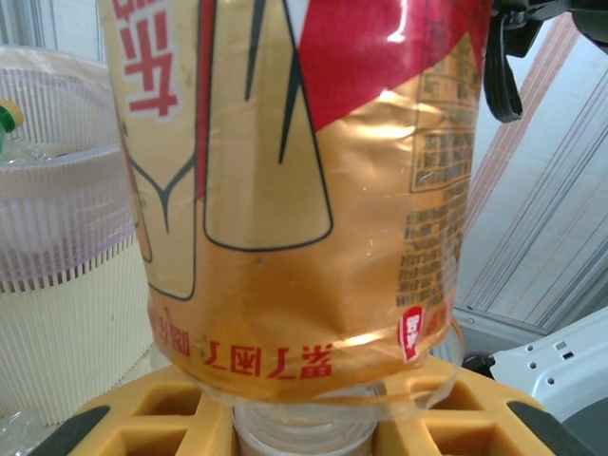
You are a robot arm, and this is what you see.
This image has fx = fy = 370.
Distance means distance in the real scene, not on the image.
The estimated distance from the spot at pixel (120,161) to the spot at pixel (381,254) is 248 millimetres.
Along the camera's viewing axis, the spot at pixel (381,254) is 54 millimetres out.
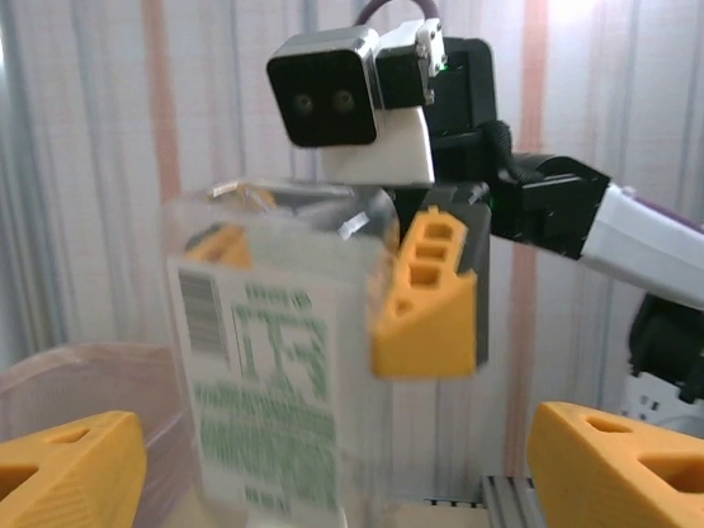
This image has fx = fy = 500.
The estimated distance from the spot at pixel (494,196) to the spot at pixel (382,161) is 105 millimetres.
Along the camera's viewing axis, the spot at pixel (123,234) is 765 millimetres out.
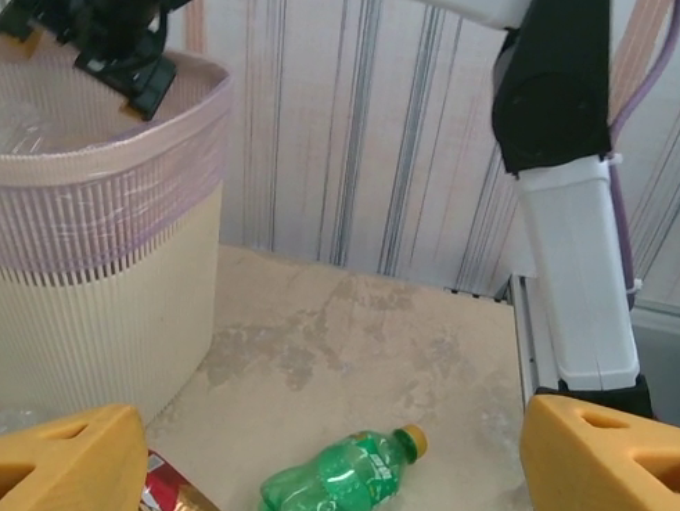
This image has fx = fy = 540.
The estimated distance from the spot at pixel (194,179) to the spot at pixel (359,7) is 346 millimetres.
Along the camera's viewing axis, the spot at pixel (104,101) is 538 millimetres out.
